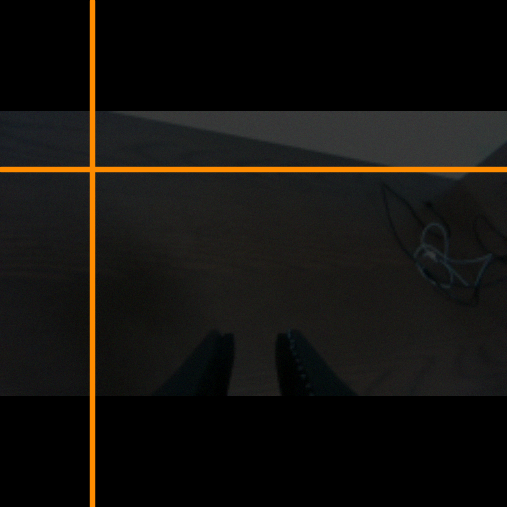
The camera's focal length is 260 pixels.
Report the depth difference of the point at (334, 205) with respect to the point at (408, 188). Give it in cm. approx. -18.0 cm
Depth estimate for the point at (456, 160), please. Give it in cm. approx. 85.5 cm
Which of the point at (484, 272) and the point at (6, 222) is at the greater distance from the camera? the point at (484, 272)
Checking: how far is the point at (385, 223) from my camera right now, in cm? approx. 62.0 cm
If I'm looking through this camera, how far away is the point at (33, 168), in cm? approx. 37.2 cm
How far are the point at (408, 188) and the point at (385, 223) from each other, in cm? approx. 23.9 cm
